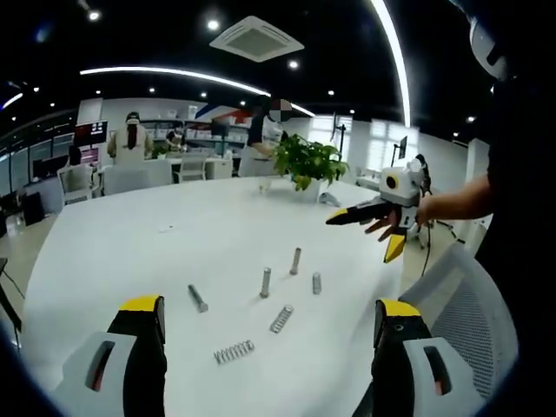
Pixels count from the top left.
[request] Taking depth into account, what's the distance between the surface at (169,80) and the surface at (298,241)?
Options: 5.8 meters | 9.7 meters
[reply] 5.8 meters
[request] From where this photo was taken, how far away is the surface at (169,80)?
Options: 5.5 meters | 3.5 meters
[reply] 3.5 meters
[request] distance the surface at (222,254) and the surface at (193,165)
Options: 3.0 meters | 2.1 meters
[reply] 3.0 meters
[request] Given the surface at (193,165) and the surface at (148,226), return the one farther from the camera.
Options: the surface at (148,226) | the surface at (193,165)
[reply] the surface at (193,165)
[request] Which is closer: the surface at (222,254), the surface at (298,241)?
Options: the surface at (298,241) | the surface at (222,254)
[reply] the surface at (222,254)
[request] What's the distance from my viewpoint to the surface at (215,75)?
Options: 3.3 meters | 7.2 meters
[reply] 3.3 meters
